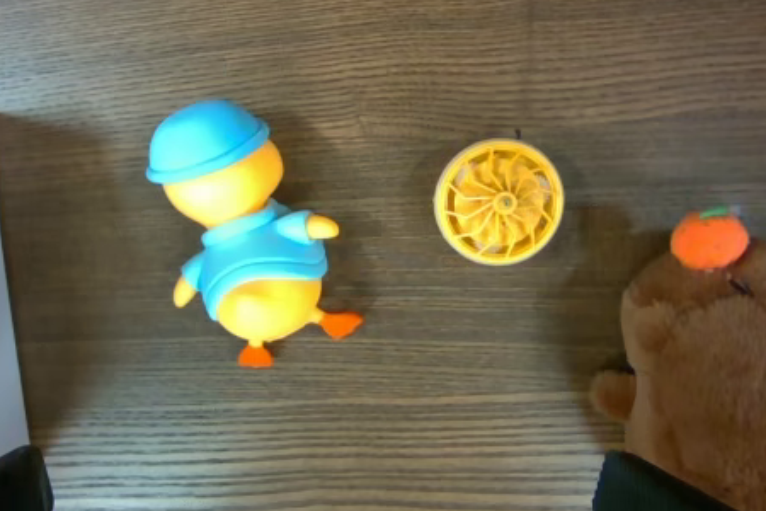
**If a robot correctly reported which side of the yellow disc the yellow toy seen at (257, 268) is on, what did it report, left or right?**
left

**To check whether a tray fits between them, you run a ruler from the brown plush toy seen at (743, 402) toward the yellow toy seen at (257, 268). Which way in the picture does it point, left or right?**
left

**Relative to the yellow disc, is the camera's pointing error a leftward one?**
yes

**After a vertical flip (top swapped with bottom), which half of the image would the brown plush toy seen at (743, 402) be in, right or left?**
right

